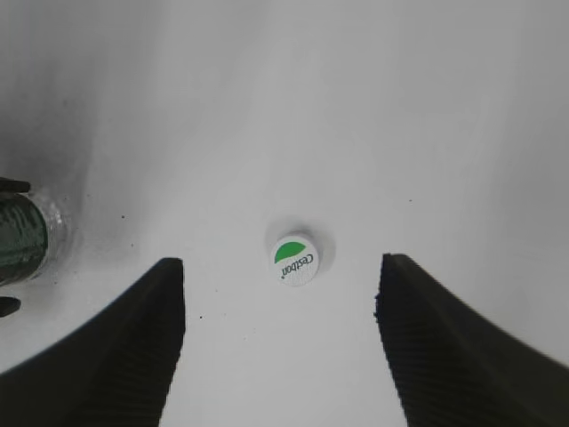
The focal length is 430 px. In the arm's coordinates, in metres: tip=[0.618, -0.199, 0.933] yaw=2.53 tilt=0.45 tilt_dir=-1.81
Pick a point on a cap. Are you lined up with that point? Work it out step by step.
Cap: pixel (293, 258)
Where the gripper would land: (320, 233)
Offset right in the image ~ -0.016 m
Offset up in the image ~ -0.015 m
Image right, in the arm's axes = (cos(yaw), sin(yaw)) = (cos(2.53), sin(2.53)) = (-0.819, 0.574)
Image up, in the arm's axes = (-sin(yaw), cos(yaw)) = (-0.574, -0.819)
Move = offset right * image right + offset up * image up = -0.016 * (-0.819, 0.574) + (-0.015) * (-0.574, -0.819) = (0.022, 0.003) m
Target = tip + move = (0.618, -0.199) + (0.022, 0.003) = (0.640, -0.196) m
Distance to move = sqrt(0.022**2 + 0.003**2) = 0.022 m
Lined up (within 0.02 m)? 0.022 >= 0.02, so no
